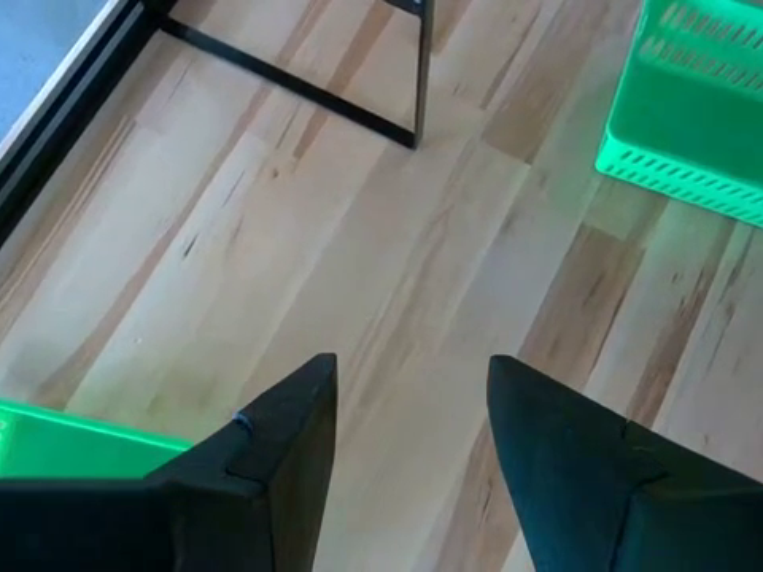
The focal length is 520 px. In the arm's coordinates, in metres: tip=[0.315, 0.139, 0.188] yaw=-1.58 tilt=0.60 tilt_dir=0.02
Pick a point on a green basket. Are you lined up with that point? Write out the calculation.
Green basket: pixel (744, 119)
Spot straight below the gripper: (401, 406)
Offset right in the image ~ 0.230 m
Offset up in the image ~ 0.184 m
Image right, in the arm's axes = (cos(yaw), sin(yaw)) = (cos(-1.58), sin(-1.58)) = (-0.009, -1.000)
Image up, in the arm's axes = (-sin(yaw), cos(yaw)) = (1.000, -0.009)
Move = offset right * image right + offset up * image up = 0.230 * (-0.009, -1.000) + 0.184 * (1.000, -0.009) = (0.182, -0.232) m
Target = tip + move = (0.315, 0.139) + (0.182, -0.232) = (0.497, -0.093) m
Distance to move = sqrt(0.182**2 + (-0.232)**2) = 0.295 m
Lined up (within 0.02 m)? 0.295 >= 0.02, so no
